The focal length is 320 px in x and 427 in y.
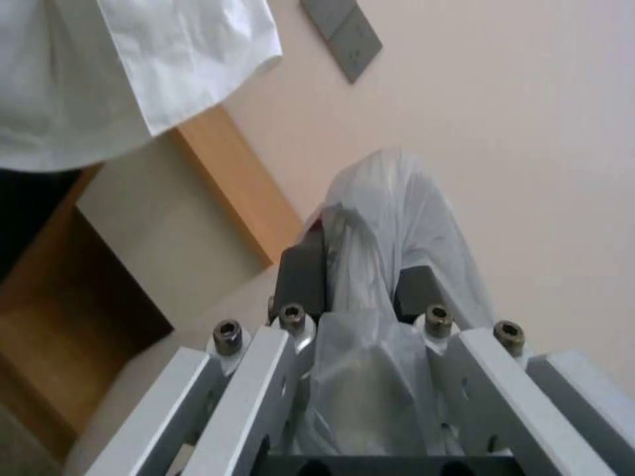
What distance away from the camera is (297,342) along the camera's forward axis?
0.094m

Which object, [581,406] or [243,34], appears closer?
[581,406]

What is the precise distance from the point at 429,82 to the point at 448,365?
2.385 feet

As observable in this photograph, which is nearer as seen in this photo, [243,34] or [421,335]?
[421,335]

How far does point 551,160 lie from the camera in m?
0.757

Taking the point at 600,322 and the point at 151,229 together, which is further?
the point at 600,322

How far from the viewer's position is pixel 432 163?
747 millimetres

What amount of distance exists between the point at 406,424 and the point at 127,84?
0.249m

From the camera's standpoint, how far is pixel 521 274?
0.802 m

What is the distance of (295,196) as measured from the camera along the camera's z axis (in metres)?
0.750

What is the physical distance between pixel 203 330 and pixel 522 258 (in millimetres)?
753

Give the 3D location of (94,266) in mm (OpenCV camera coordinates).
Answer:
(-476, 47, 675)

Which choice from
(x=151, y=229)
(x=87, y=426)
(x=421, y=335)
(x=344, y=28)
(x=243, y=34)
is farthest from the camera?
(x=344, y=28)

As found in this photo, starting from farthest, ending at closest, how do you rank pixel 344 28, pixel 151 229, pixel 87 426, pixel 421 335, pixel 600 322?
pixel 600 322 > pixel 344 28 > pixel 87 426 > pixel 151 229 > pixel 421 335

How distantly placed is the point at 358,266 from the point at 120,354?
68.1 centimetres

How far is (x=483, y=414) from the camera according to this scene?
7.5cm

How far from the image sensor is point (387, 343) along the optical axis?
0.094m

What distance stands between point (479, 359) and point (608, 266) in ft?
3.294

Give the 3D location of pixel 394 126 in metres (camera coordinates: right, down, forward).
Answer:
(0.171, -0.189, 0.734)

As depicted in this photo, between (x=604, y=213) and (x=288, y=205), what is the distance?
2.520 ft

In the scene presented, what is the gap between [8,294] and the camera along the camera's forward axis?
0.463m

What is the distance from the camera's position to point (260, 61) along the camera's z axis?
10.26 inches

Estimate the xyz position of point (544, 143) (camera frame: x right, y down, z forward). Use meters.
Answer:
(0.527, -0.165, 0.750)
